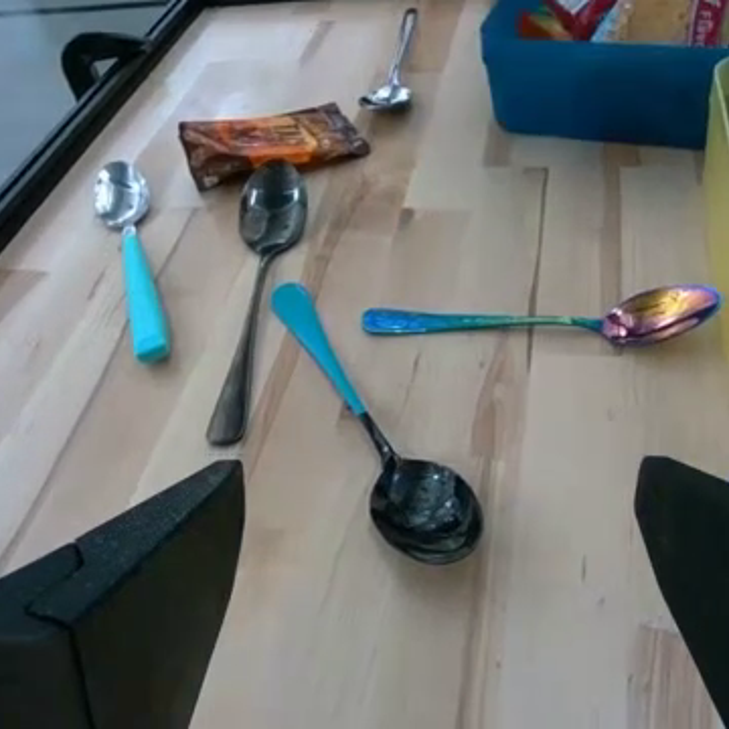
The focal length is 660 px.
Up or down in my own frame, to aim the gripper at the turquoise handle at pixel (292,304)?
Go down.
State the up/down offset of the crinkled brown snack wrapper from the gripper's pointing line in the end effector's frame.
0.052m up in the wrist view.
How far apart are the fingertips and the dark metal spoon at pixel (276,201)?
Looks like 0.322m.
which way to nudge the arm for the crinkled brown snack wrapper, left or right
The crinkled brown snack wrapper? left.
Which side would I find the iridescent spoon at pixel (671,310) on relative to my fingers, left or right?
Right, that's it.
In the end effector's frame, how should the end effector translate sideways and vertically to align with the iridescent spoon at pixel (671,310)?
Shift 0.126m right and 0.024m down.
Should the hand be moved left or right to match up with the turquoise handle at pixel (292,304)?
My answer: left.
